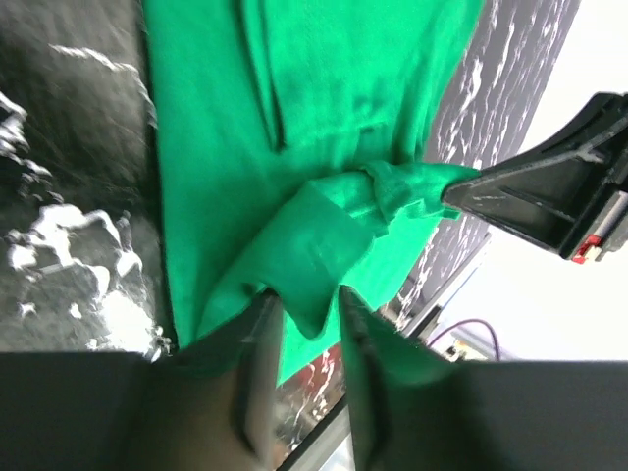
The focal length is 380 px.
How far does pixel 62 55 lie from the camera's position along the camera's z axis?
3.86 inches

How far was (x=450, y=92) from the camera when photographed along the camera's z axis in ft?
0.942

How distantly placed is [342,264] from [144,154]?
80mm

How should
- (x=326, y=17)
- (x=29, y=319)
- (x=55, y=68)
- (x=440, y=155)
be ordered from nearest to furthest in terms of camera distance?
(x=55, y=68)
(x=29, y=319)
(x=326, y=17)
(x=440, y=155)

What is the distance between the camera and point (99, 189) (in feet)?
0.401

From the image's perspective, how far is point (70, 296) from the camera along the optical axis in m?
0.132

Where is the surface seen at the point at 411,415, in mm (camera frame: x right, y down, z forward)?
(13, 23, 50)

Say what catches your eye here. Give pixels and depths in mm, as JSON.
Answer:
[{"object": "green t-shirt", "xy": [294, 147], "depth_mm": 174}]

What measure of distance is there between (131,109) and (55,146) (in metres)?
0.025

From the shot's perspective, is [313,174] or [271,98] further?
[313,174]

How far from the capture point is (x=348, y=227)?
154 mm

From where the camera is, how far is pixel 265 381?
0.300 feet

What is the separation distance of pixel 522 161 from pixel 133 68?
8.82 inches

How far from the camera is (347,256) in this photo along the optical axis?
0.483 ft

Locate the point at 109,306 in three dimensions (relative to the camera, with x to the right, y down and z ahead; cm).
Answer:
(-8.0, 2.6, 14.7)

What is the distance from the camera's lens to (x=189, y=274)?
0.166 m

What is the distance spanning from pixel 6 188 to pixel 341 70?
0.436ft

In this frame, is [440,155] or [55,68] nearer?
[55,68]
